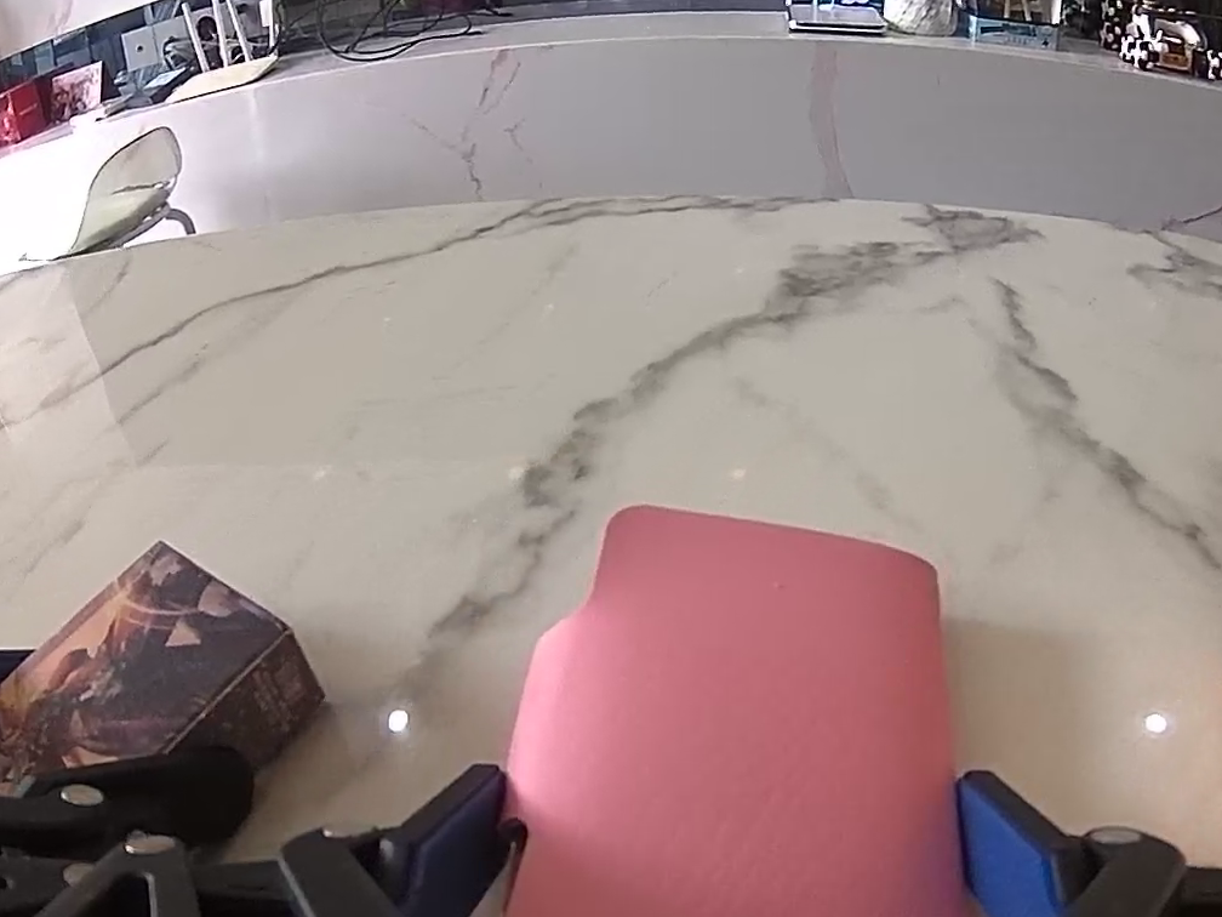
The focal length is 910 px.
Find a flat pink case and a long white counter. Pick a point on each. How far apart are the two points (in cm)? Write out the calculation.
Flat pink case: pixel (737, 762), depth ≈ 12.8 cm
Long white counter: pixel (628, 108), depth ≈ 123.4 cm
Gap across the image ≈ 73.8 cm
Depth gap = 123.4 − 12.8 = 110.6 cm
Straight-line distance = √(gap across the image² + depth gap²) = √(73.8² + 110.6²) = 133.0 cm
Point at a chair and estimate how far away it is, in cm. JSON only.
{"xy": [120, 193], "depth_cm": 106.9}
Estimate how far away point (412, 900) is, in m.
0.097
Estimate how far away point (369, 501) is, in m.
0.229
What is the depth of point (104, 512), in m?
0.228
